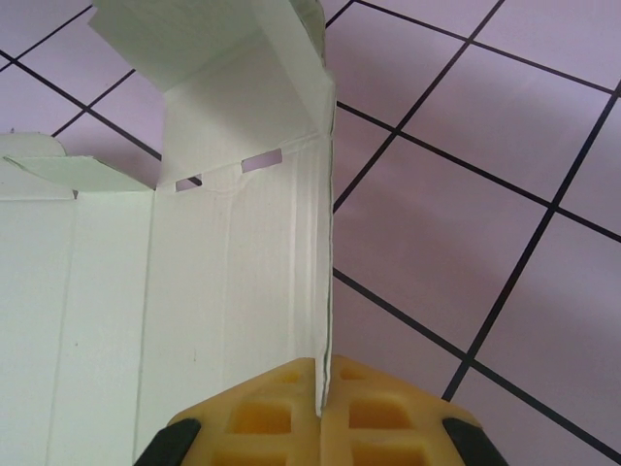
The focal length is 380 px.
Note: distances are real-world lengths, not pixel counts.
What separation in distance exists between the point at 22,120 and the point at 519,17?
37.4 cm

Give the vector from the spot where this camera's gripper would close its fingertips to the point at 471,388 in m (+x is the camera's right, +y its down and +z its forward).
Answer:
(0.071, 0.035, 0.080)

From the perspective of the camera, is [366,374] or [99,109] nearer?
[366,374]

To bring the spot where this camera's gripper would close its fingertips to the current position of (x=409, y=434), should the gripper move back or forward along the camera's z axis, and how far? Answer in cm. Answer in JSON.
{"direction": "back", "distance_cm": 3.4}

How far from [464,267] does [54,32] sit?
0.38m

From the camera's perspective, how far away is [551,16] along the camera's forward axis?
27.7 cm

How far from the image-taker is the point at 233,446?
5.7 centimetres

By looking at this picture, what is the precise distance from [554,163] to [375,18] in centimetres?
17.1

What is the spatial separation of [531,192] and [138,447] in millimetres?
241

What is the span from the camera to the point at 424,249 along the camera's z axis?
0.676ft

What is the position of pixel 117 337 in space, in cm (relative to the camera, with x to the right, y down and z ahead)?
(-9.8, 5.1, 19.4)

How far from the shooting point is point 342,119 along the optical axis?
252 millimetres

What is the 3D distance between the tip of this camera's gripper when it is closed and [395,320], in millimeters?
106

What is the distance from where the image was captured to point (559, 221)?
20.6 cm

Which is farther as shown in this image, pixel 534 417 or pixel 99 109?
pixel 99 109

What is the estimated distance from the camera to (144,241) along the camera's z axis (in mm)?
204

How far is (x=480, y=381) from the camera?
0.17 m

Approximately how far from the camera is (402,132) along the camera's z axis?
242 mm

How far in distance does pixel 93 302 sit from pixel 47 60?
0.23m

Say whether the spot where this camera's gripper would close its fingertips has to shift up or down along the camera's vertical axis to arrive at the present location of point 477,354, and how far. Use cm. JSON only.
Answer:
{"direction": "down", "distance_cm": 2.1}

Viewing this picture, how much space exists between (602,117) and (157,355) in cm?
28.7

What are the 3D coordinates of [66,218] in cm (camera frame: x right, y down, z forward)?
(-14.2, -1.1, 22.1)

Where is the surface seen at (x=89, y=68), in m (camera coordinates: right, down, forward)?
(-0.174, -0.133, 0.299)

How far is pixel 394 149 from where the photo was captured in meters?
0.24

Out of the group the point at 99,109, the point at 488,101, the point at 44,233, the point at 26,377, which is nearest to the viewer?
the point at 26,377

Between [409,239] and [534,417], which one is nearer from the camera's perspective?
[534,417]

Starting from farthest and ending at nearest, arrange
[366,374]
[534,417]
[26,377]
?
1. [26,377]
2. [534,417]
3. [366,374]
